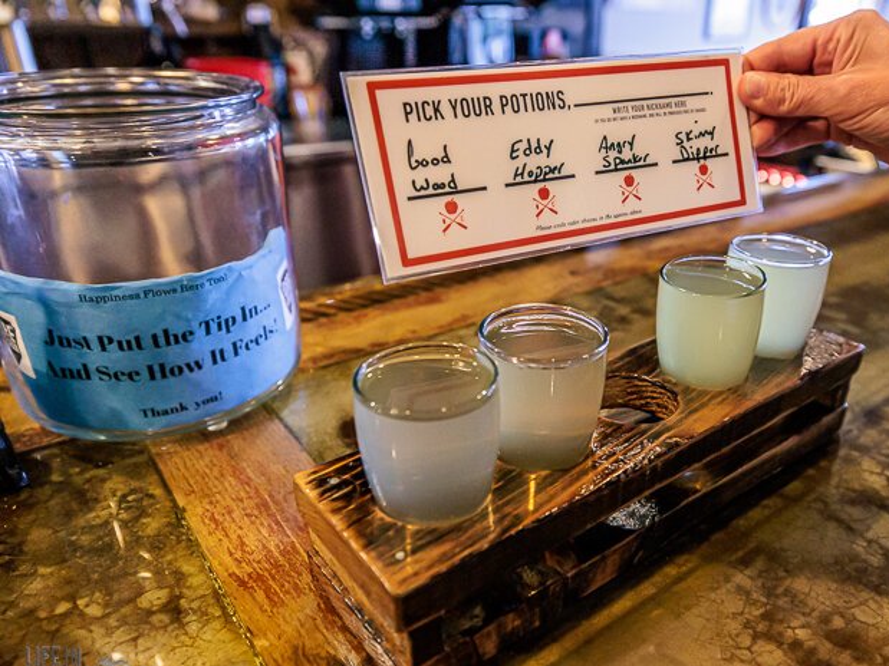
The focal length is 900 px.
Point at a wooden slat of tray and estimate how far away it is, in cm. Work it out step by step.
Location: (550, 500)
Opposite edges: (343, 569), (860, 353)
Span in the image = √((860 − 343)² + (569 − 353)²) = 560 px
Real span ≈ 27.9 cm
Depth = focal length × real span / span in the image = 900 × 27.9 / 560 = 44.8 cm
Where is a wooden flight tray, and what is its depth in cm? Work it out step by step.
Location: (562, 511)
Opposite edges: (342, 615), (859, 360)
Span in the image = √((859 − 342)² + (615 − 360)²) = 576 px
Real span ≈ 29.3 cm
Depth = focal length × real span / span in the image = 900 × 29.3 / 576 = 45.8 cm
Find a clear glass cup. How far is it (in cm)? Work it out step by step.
Location: (428, 429)
Opposite edges: (421, 343), (434, 524)
Span in the image = √((434 − 421)² + (524 − 343)²) = 181 px
Real span ≈ 8.4 cm
Depth = focal length × real span / span in the image = 900 × 8.4 / 181 = 41.8 cm
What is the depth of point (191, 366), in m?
0.552
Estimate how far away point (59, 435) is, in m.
0.587
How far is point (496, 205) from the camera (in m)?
0.508
